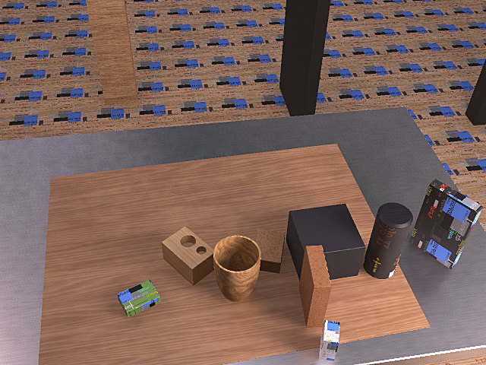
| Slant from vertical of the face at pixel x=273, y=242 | 90 deg |
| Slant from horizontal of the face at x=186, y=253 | 0 deg |
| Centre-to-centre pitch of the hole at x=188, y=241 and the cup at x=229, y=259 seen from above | 10 cm |
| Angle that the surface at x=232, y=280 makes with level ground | 88 deg |
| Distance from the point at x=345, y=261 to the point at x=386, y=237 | 8 cm |
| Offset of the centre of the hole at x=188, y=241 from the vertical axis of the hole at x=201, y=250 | 3 cm |
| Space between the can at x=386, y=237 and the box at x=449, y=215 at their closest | 6 cm |
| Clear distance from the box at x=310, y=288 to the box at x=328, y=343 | 2 cm |
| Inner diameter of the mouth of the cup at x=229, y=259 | 7 cm |
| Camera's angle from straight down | 46 deg |
